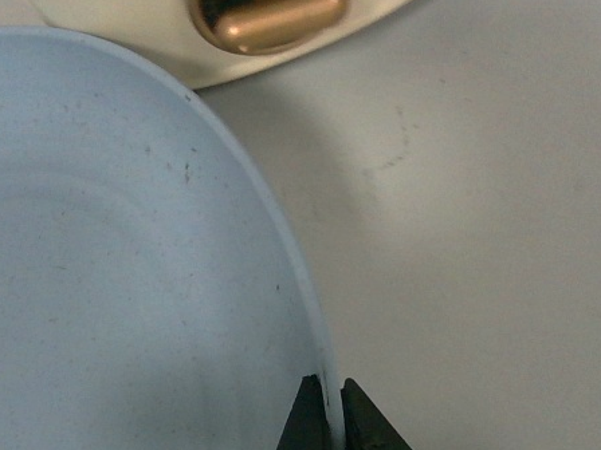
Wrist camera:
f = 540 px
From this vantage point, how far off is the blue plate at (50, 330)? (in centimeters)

13.7 cm

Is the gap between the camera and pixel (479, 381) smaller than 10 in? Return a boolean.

True

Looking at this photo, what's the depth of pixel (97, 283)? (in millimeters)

138 mm

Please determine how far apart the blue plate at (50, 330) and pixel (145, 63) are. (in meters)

0.074 m

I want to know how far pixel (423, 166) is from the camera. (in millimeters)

149 mm

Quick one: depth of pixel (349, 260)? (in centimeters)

14.3 cm

